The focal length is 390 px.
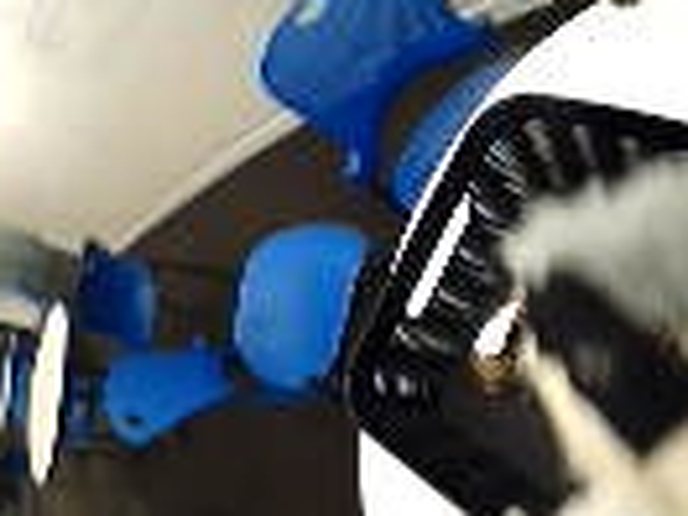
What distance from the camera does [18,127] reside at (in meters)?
2.013

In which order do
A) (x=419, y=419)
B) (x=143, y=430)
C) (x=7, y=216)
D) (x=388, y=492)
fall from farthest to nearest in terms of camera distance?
(x=7, y=216)
(x=143, y=430)
(x=388, y=492)
(x=419, y=419)

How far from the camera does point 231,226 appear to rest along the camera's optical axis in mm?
2356

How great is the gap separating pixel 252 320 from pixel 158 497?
1.761m

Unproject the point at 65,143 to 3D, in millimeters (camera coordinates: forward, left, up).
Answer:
(2223, 1802, 809)

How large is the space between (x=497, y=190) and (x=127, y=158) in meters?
2.700

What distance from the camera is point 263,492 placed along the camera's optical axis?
1.489 m

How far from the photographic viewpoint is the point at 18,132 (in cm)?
205.1

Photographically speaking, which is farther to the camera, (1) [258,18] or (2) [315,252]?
(1) [258,18]

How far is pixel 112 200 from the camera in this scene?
285.2cm

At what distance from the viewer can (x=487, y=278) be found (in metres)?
0.367

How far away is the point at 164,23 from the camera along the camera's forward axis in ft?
5.229

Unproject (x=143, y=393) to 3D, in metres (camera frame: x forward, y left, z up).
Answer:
(0.734, 0.425, -0.272)

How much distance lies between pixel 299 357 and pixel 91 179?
8.341ft

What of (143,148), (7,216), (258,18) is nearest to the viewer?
(258,18)

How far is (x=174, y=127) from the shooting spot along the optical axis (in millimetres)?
2233

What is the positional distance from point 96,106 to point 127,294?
4.041ft

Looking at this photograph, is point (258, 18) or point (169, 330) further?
point (169, 330)

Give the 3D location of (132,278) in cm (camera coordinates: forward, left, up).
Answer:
(163.2, 94.2, -6.9)

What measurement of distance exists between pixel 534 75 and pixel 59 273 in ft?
16.944

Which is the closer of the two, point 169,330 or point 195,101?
point 195,101

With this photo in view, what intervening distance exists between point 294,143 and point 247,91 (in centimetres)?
38.7

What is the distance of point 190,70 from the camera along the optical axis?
187.3 cm
